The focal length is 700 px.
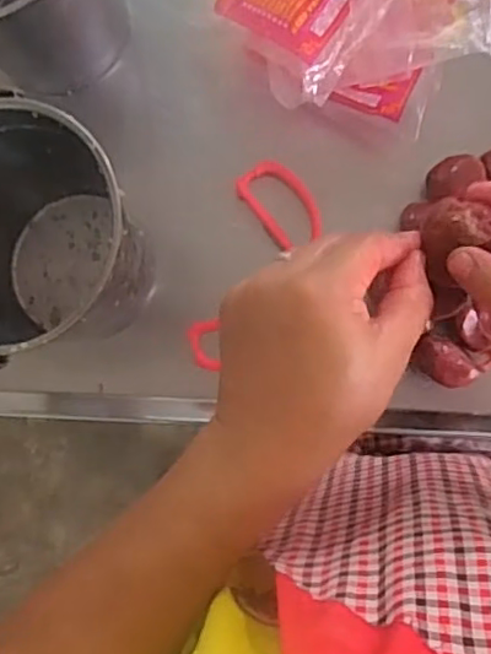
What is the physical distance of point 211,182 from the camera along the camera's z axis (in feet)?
1.639

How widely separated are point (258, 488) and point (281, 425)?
0.094 feet

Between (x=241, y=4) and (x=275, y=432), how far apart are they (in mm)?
302

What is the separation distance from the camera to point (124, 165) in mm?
506

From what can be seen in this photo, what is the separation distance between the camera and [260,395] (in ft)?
0.940

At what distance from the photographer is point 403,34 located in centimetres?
43.9

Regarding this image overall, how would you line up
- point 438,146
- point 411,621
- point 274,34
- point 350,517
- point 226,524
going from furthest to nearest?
point 438,146
point 274,34
point 350,517
point 226,524
point 411,621

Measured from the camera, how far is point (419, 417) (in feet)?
1.531

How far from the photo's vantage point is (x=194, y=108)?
0.499 metres

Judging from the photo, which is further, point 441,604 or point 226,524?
point 226,524

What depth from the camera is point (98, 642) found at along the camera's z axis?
28.7 cm

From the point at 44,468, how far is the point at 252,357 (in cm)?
108.9

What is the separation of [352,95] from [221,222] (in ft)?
0.400

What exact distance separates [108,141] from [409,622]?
39.2cm

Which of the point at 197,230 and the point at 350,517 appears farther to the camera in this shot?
the point at 197,230

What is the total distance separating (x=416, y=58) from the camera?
0.446 meters

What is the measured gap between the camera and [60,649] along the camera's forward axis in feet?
0.945

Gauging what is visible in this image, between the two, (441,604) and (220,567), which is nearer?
(441,604)

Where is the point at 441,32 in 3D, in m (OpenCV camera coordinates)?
(0.121, -0.183, 0.442)

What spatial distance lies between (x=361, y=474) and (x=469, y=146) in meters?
0.237

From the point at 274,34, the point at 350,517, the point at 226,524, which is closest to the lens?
the point at 226,524

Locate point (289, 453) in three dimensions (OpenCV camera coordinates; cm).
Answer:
(1.7, 5.1, 28.3)

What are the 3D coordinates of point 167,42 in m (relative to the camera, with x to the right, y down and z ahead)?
(-0.057, -0.208, 0.511)
